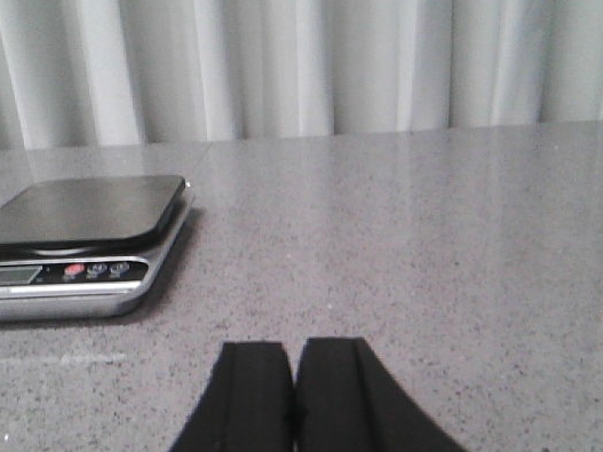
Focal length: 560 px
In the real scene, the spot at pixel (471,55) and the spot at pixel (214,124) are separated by 35.6 cm, point to point.
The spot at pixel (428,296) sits 35.2 cm from the camera.
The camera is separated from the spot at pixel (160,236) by 39.7 cm.
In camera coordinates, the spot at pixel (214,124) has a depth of 78.3 cm.
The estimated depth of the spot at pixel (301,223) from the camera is 47.7 cm.
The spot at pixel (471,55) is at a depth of 75.6 cm.
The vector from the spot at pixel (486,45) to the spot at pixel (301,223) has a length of 43.2 cm.
